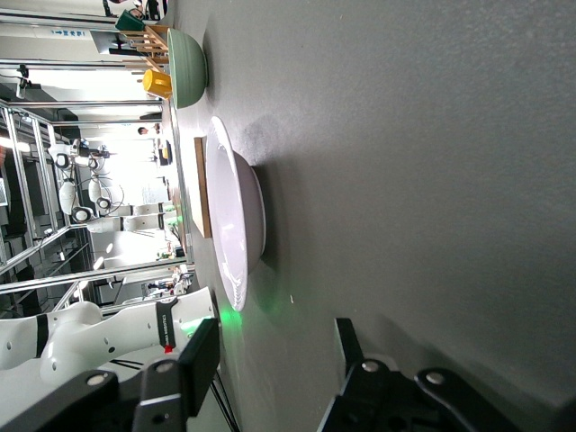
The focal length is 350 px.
Farther one, the surface at 427,372 or the surface at 427,269? Use a full sentence.
When the surface at 427,372 and the surface at 427,269 are compared by camera distance, the farther is the surface at 427,269.
what depth is the surface at 547,141 at
Tell me briefly.
From the lens, the surface at 547,141 is about 9.2cm away.
Which of the surface at 562,373 and the surface at 228,378 is at the greater distance from the camera? Use a full sentence.
Of the two, the surface at 562,373 and the surface at 228,378, the farther is the surface at 228,378.
what's the real distance the surface at 477,243 to the surface at 228,378
Use a full sentence.
Measured in 3D, the distance from the surface at 477,243 to the surface at 228,378 is 83.1cm.
Give me the depth of the surface at 477,243. Use a full sentence.
The distance between the lens and the surface at 477,243 is 11.8cm.
